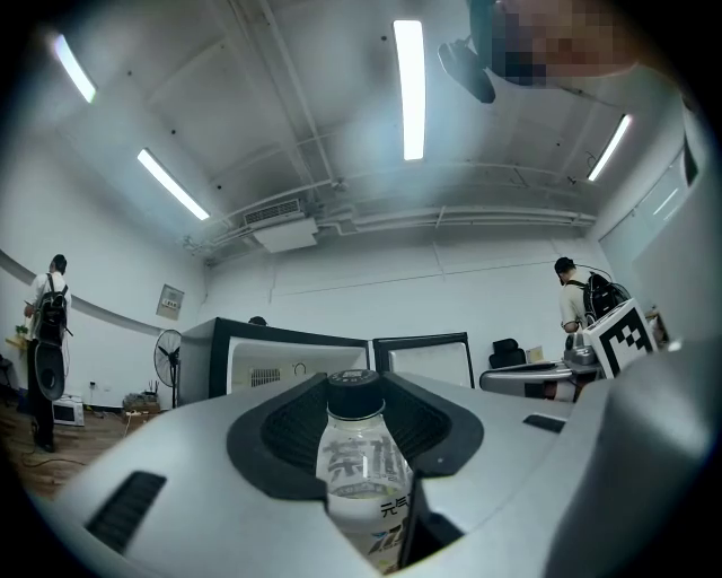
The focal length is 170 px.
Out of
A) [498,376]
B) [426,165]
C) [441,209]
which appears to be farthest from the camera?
[441,209]

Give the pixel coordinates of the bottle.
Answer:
(361, 475)

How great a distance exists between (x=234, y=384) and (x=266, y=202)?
104.10 inches

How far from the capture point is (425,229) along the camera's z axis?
2617mm

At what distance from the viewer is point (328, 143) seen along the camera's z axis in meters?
1.769

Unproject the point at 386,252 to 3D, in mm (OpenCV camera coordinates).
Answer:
(409, -569, 2590)

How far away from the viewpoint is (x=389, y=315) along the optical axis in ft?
7.341

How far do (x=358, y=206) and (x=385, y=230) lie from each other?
2.042ft

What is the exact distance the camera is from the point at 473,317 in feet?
6.587

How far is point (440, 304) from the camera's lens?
2164 mm

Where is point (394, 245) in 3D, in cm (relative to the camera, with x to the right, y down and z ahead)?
(54.0, -68.5, 260.9)

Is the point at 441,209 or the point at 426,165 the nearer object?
the point at 426,165

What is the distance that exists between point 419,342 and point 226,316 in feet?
11.167

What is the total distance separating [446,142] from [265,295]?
3.689 meters

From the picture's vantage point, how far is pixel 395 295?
232.5 centimetres

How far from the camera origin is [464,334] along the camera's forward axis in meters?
0.610

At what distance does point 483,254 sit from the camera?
229.9 centimetres

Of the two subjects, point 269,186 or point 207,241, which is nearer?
point 269,186
